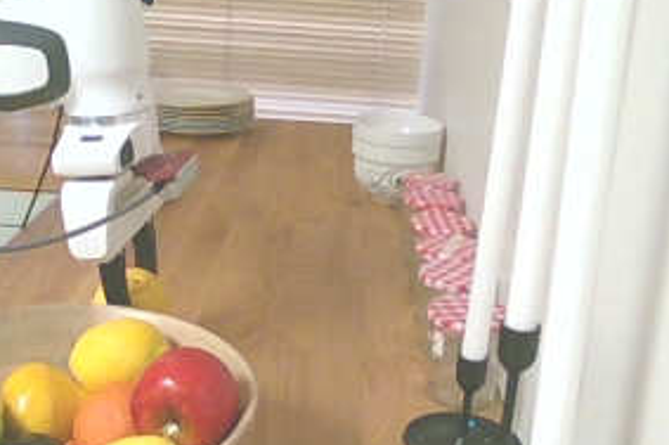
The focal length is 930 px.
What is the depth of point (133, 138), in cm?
86.3
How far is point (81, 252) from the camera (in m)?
0.844
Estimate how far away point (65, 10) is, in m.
0.834
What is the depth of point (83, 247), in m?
0.842
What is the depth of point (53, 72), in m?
0.838
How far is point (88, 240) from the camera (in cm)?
83.9
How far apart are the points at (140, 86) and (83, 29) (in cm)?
7.4
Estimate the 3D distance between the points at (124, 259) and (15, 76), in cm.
20.0
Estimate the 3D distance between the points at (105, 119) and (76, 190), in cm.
7.4
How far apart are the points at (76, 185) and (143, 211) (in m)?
0.112
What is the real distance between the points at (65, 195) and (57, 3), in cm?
17.2
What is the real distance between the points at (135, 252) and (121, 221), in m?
0.107
